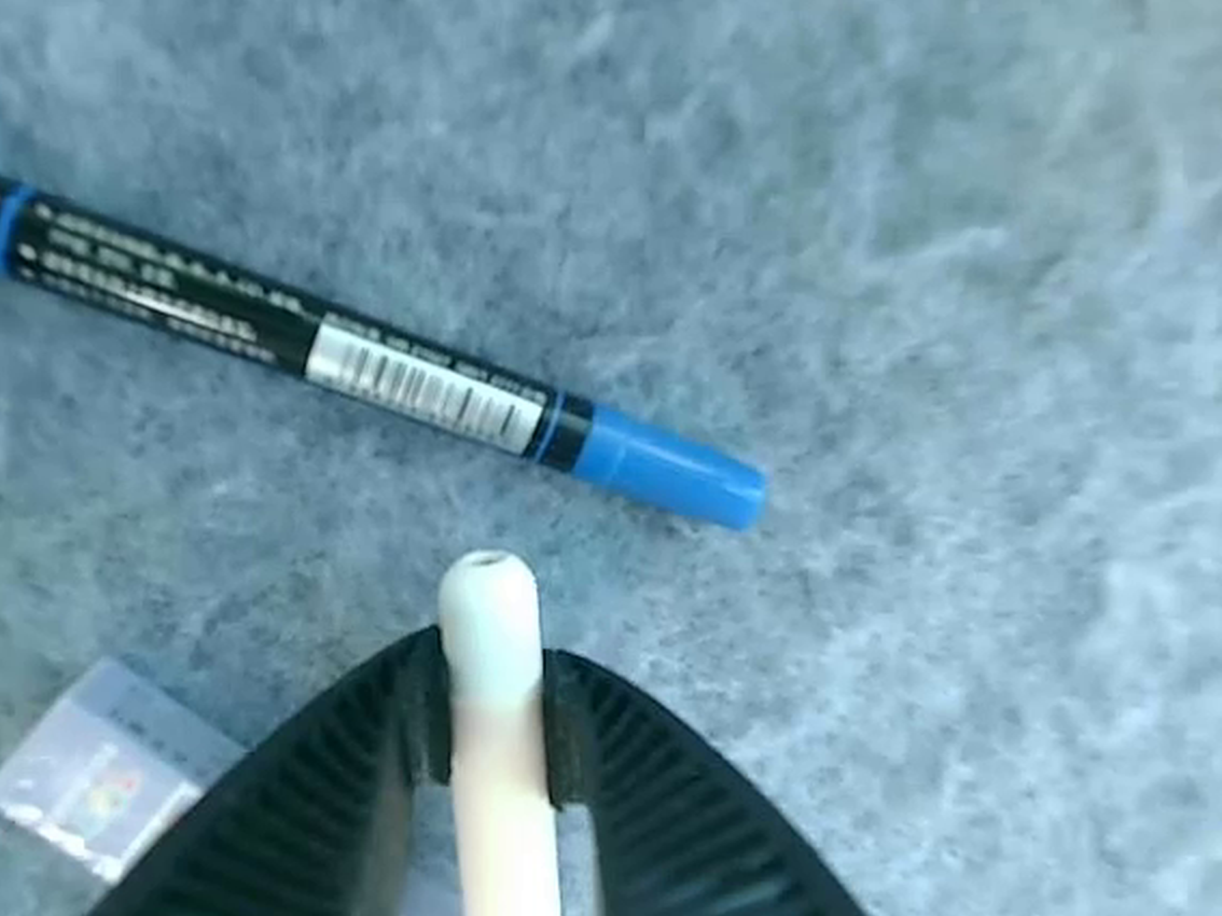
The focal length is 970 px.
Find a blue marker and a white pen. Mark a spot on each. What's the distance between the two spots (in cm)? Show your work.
Blue marker: at (341, 356), depth ≈ 11.5 cm
White pen: at (492, 608), depth ≈ 11.4 cm
Difference across the image ≈ 3.5 cm
Depth difference = 11.5 - 11.4 = 0.1 cm
Distance = √(difference across the image² + depth difference²) = √(3.5² + 0.1²) = 3.5 cm
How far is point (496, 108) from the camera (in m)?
0.122
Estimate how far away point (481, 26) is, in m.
0.120
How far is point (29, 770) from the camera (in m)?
0.114
